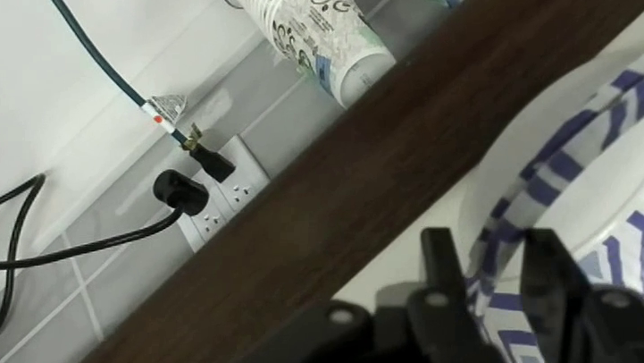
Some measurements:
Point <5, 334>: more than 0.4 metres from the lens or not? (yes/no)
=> yes
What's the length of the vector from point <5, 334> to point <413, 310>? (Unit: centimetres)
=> 83.4 centimetres
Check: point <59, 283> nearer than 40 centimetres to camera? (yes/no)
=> no
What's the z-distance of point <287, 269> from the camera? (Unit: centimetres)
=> 23.0 centimetres
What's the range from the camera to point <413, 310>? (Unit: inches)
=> 4.9 inches
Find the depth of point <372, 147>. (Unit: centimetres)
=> 23.4 centimetres
